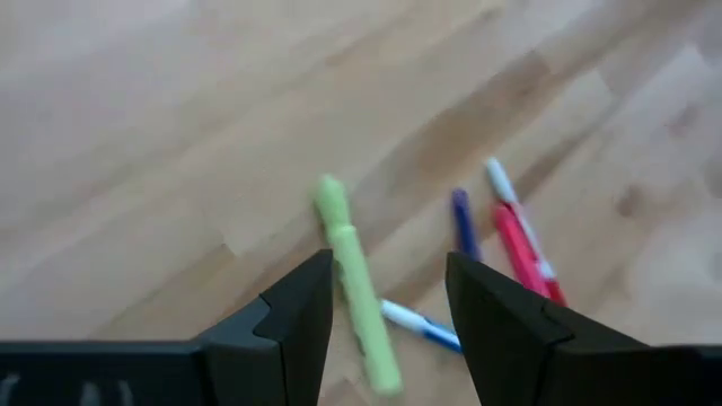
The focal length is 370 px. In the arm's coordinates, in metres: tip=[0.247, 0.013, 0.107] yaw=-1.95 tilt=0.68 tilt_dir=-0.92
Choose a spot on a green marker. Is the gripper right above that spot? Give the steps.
Green marker: at (355, 283)
Where the gripper would land: (309, 279)
Error right in the image: about 0.021 m
Error up in the image: about -0.002 m
Image right, in the arm's axes = (cos(yaw), sin(yaw)) = (cos(-1.95), sin(-1.95)) = (-0.370, -0.929)
Image up, in the arm's axes = (-sin(yaw), cos(yaw)) = (0.929, -0.370)
Move = error right * image right + error up * image up = 0.021 * (-0.370, -0.929) + (-0.002) * (0.929, -0.370) = (-0.010, -0.019) m
Goal = tip + move = (0.247, 0.013) + (-0.010, -0.019) = (0.237, -0.006) m
Distance to move = sqrt((-0.010)^2 + (-0.019)^2) = 0.021 m
Lined up (within 0.02 m)? 0.021 >= 0.02, so no
